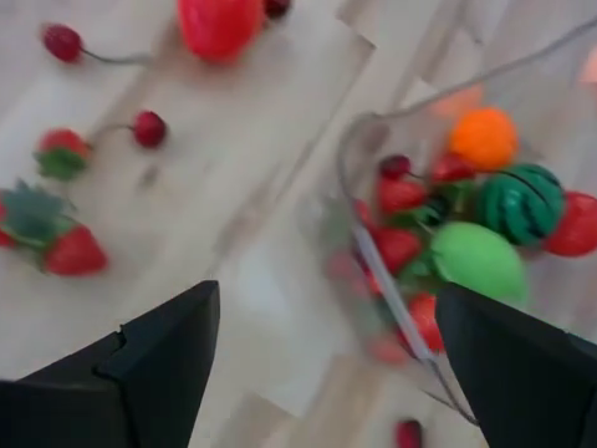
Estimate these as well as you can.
Tapping the lime-green ball on its right edge sends it which way, away from the centre or toward the centre of the image?
=> Toward the centre
Suppose the lime-green ball was the goal and the gripper had been traveling to the right as the camera sees it. Has it stopped short or overshot?
=> Stopped short
